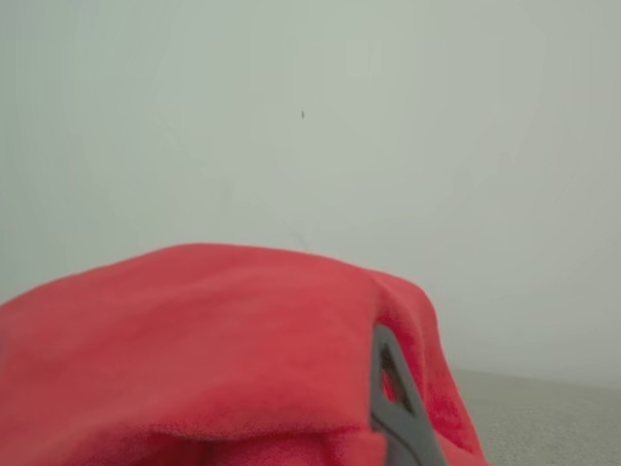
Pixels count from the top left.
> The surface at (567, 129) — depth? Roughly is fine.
Its depth is about 60 centimetres.
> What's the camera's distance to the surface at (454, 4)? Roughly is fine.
Approximately 58 centimetres.
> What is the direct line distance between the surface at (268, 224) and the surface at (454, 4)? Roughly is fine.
Just about 34 centimetres.
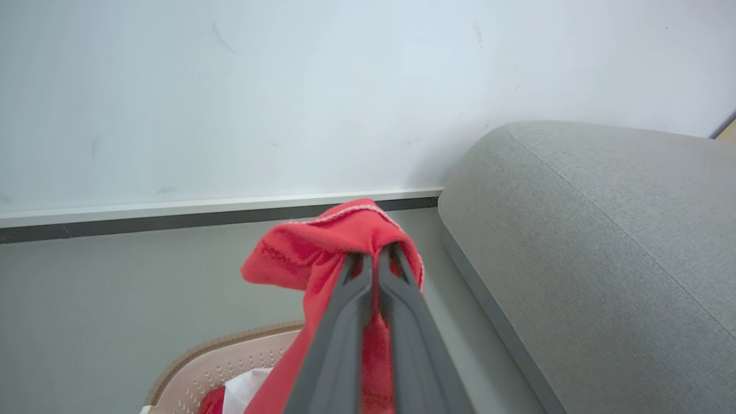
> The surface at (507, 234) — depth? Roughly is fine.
Its depth is about 46 centimetres.
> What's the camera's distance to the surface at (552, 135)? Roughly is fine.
Approximately 46 centimetres.
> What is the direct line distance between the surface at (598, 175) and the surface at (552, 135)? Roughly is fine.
Just about 11 centimetres.
